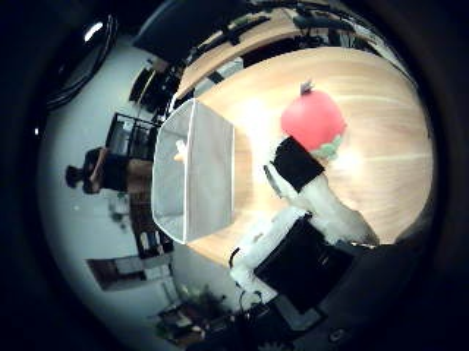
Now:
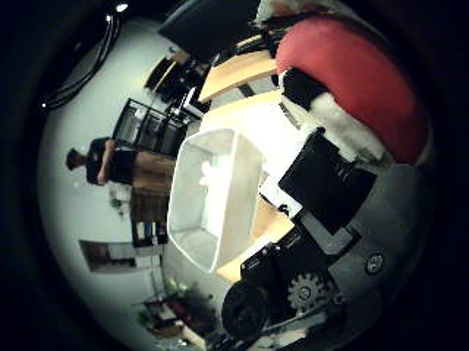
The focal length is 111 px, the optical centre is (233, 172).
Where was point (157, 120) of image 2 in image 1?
[145, 131]
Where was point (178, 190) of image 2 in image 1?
[159, 177]
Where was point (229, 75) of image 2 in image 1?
[199, 69]
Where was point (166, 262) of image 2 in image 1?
[176, 270]
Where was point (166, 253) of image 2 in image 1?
[174, 261]
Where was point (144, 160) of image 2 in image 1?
[136, 166]
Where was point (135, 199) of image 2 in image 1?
[135, 210]
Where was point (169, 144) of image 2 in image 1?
hidden
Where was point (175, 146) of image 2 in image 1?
hidden
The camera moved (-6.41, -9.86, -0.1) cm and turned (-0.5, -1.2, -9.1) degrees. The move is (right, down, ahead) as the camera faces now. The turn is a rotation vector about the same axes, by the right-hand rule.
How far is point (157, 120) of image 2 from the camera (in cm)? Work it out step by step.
In image 1: (145, 131)
Lens distortion: too large to triangulate
Depth ≈ 204.4 cm
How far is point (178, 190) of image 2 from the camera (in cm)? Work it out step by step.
In image 1: (159, 177)
Lens distortion: too large to triangulate
Depth ≈ 35.3 cm
